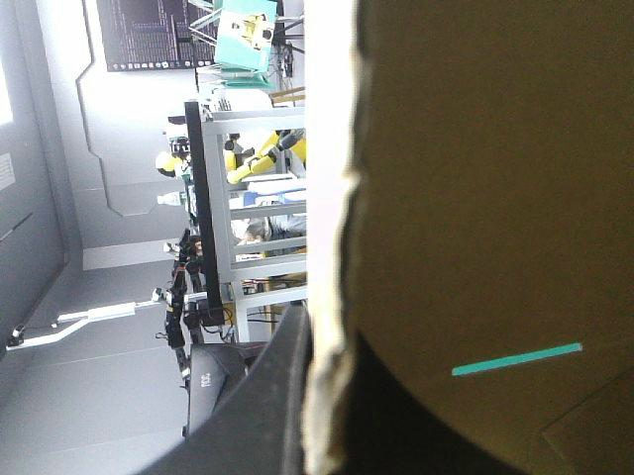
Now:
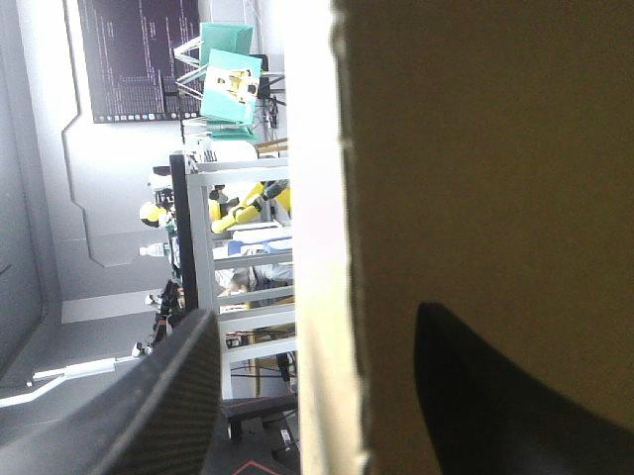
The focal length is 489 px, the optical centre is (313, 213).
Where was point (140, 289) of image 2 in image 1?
[157, 238]
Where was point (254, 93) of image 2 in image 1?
[269, 39]
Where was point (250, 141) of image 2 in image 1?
[264, 89]
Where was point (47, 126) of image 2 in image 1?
[61, 74]
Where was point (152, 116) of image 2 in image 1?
[165, 64]
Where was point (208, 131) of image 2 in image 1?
[222, 79]
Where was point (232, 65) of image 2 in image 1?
[246, 9]
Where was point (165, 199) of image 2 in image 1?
[181, 148]
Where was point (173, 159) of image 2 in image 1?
[188, 107]
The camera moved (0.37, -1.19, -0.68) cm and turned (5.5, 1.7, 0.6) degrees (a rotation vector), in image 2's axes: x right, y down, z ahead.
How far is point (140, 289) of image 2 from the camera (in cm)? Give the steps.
Same point in image 1: (157, 238)
Lens distortion: small
With the camera's turn undone = (157, 238) rotated by (-5.5, -1.7, -0.6) degrees = (140, 288)
Parallax in y = 288 - 289 = -1 px, too small to triangulate
Estimated depth ≈ 539.1 cm
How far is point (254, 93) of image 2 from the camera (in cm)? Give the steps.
Same point in image 1: (269, 39)
Lens distortion: small
With the camera's turn undone = (269, 39) rotated by (-5.5, -1.7, -0.6) degrees = (254, 90)
Parallax in y = 90 - 93 = -3 px, too small to triangulate
Estimated depth ≈ 315.0 cm
